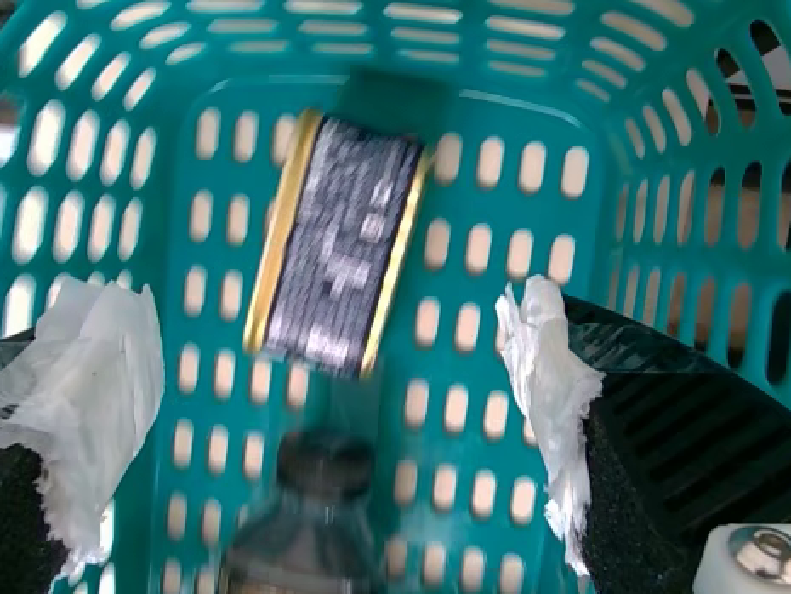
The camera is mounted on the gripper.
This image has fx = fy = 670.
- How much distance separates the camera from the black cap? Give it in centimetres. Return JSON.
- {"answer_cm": 26.0}
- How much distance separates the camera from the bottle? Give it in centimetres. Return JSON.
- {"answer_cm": 24.8}
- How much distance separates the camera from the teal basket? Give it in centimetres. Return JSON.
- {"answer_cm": 21.4}
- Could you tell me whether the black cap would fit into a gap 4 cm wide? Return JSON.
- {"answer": true}
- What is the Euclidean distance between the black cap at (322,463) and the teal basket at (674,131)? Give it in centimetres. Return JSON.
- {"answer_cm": 17.3}
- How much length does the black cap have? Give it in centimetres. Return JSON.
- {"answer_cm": 3.8}
